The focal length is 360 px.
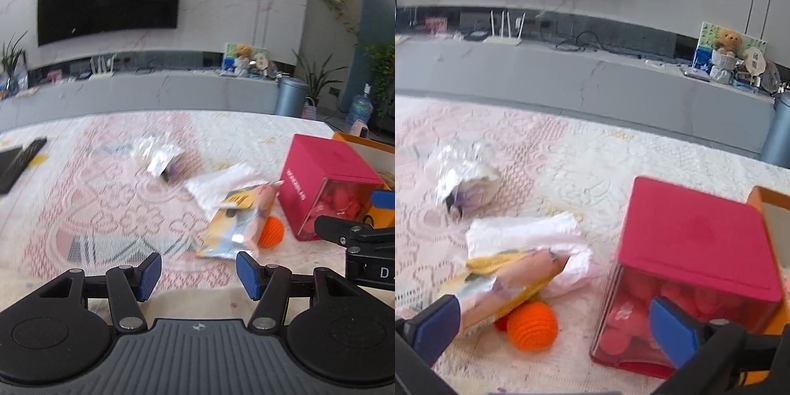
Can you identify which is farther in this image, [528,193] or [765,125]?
[765,125]

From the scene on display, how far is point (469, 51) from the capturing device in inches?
66.93

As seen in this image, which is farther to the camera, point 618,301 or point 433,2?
point 433,2

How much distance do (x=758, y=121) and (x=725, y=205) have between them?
5.488 ft

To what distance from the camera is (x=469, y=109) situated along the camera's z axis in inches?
26.53

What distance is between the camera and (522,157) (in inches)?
21.19

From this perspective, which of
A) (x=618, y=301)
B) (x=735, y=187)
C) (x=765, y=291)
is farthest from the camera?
(x=735, y=187)

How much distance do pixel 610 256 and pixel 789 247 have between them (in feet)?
0.664

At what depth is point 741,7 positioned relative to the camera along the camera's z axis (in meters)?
1.653

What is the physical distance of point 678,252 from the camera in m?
0.233

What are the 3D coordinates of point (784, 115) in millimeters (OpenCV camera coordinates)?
(933, -404, 1554)

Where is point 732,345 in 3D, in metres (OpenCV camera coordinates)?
(0.036, 0.036, 0.080)

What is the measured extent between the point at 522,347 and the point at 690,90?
168.0 cm

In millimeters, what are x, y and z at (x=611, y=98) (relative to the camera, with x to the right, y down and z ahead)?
(100, -496, 1779)

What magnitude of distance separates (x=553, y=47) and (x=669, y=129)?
72.7cm

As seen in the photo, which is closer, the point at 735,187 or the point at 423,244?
the point at 423,244

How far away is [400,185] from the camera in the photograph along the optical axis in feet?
1.415

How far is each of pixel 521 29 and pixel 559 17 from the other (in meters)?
0.219

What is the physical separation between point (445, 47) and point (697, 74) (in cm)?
132.2

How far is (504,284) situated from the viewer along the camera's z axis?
25.2cm

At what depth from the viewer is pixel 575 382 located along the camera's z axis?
25.9 centimetres

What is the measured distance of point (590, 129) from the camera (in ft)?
2.184

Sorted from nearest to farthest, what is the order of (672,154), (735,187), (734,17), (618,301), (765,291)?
(765,291) → (618,301) → (735,187) → (672,154) → (734,17)
